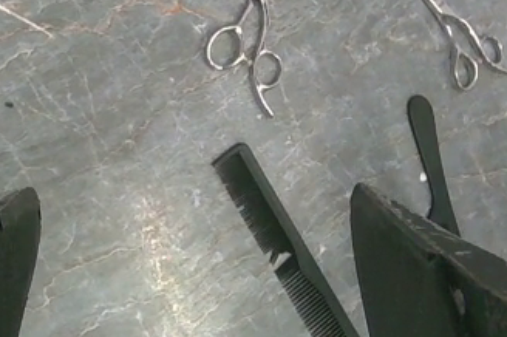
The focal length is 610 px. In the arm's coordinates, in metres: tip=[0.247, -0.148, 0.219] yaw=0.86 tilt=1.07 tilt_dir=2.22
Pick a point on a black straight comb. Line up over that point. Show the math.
Black straight comb: pixel (331, 328)
Where the gripper would land: (66, 209)
Error right in the image: about 0.173 m
Error up in the image: about -0.078 m
Image right, in the arm's axes = (cos(yaw), sin(yaw)) = (cos(0.86), sin(0.86)) = (0.652, 0.758)
Image up, in the arm's axes = (-sin(yaw), cos(yaw)) = (-0.758, 0.652)
Move = error right * image right + error up * image up = 0.173 * (0.652, 0.758) + (-0.078) * (-0.758, 0.652) = (0.172, 0.080) m
Goal = tip + move = (0.247, -0.148) + (0.172, 0.080) = (0.419, -0.068) m
Distance to move = sqrt(0.172^2 + 0.080^2) = 0.190 m
Lined up before the move (within 0.02 m)? 0.190 >= 0.02, so no
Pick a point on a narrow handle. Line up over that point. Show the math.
Narrow handle: pixel (419, 112)
Where the gripper would land: (66, 209)
Error right in the image: about 0.251 m
Error up in the image: about 0.069 m
Image right, in the arm's axes = (cos(yaw), sin(yaw)) = (cos(0.86), sin(0.86)) = (0.652, 0.758)
Image up, in the arm's axes = (-sin(yaw), cos(yaw)) = (-0.758, 0.652)
Move = error right * image right + error up * image up = 0.251 * (0.652, 0.758) + 0.069 * (-0.758, 0.652) = (0.111, 0.235) m
Goal = tip + move = (0.247, -0.148) + (0.111, 0.235) = (0.358, 0.087) m
Distance to move = sqrt(0.111^2 + 0.235^2) = 0.260 m
Lined up before the move (within 0.02 m)? 0.260 >= 0.02, so no
